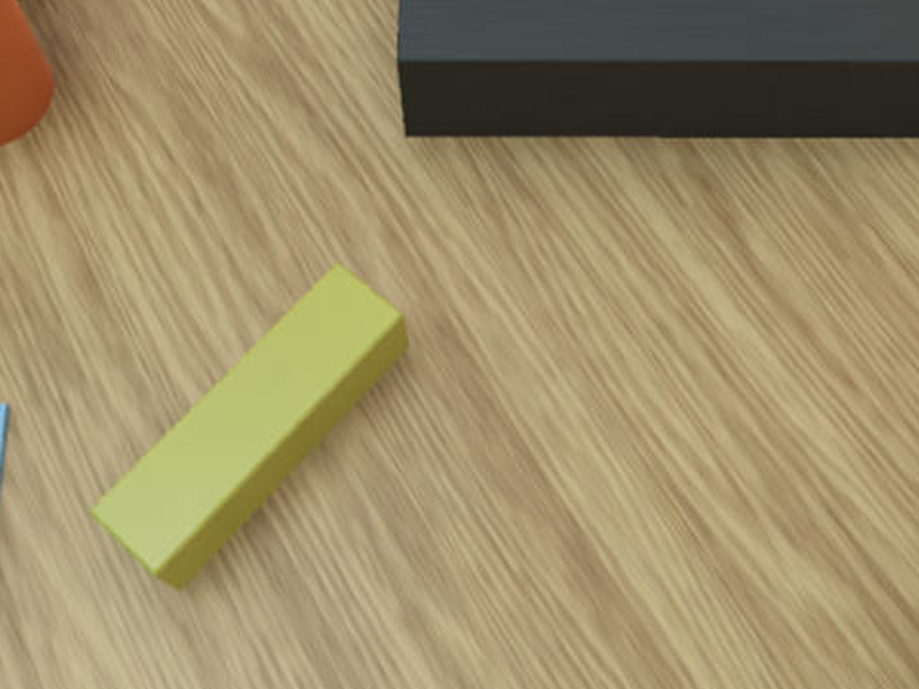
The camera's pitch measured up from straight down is 21°.
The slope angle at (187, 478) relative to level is 0°.
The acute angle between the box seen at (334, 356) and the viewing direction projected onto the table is 43°.
